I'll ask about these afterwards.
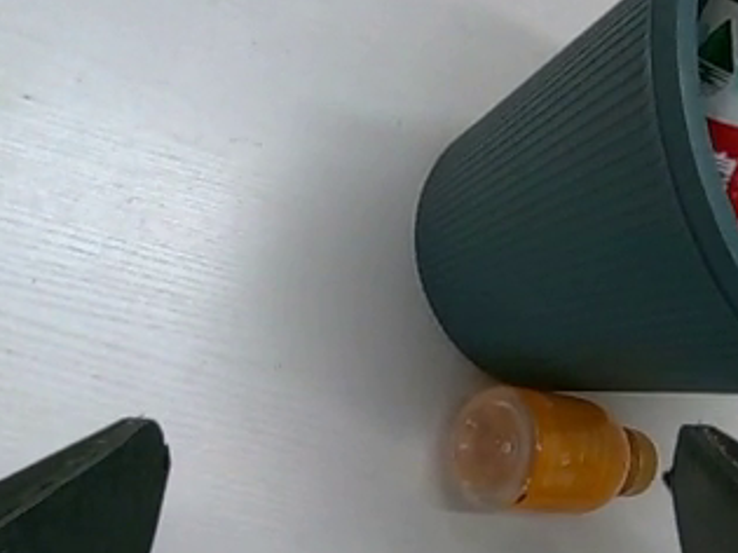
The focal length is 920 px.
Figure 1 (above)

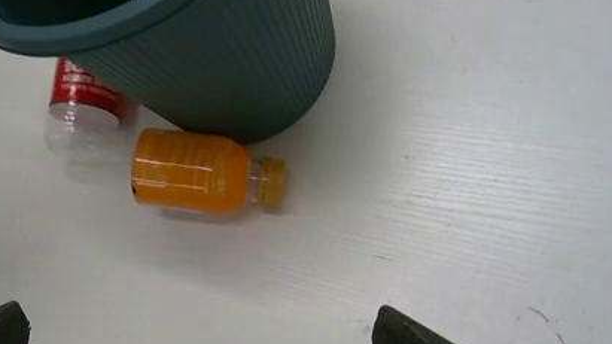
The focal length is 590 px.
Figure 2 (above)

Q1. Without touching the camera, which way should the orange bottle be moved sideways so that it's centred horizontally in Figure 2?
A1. right

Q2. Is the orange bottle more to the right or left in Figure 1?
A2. right

